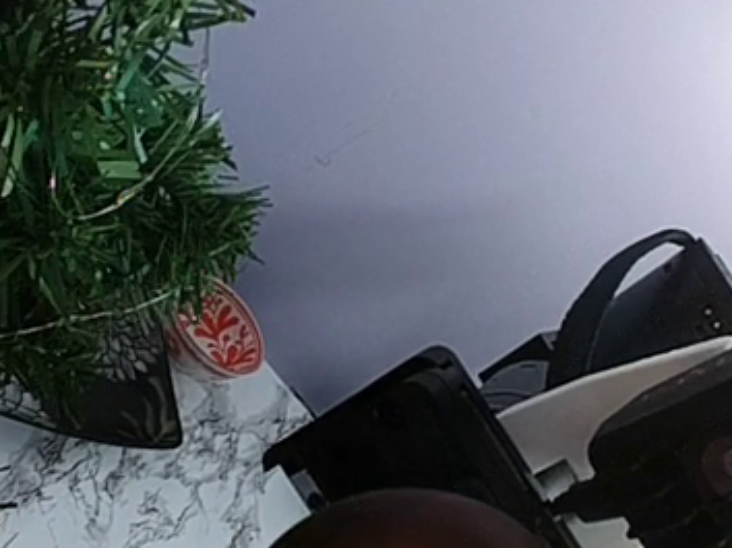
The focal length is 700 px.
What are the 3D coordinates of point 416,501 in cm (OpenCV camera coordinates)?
(0.6, 2.8, 8.3)

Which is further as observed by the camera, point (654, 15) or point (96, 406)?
point (654, 15)

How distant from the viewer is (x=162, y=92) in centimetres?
14.6

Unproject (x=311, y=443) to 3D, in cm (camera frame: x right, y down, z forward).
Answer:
(-1.5, 4.5, 18.0)

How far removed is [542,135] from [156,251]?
614mm

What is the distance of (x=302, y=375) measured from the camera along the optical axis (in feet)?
2.822

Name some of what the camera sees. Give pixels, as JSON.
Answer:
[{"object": "thin wire", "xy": [106, 211]}]

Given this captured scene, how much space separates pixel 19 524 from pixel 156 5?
0.417 m

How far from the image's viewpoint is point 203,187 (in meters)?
0.186

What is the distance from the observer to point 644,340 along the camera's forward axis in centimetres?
21.0

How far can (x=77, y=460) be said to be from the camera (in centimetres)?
48.7

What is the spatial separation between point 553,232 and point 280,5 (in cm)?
40.1

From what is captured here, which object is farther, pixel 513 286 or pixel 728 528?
pixel 513 286

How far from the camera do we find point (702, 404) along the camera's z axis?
118mm

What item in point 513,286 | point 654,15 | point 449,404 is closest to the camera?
point 449,404

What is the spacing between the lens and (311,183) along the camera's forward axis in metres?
0.797

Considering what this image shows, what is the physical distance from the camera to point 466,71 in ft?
2.370

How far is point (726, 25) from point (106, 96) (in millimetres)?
704
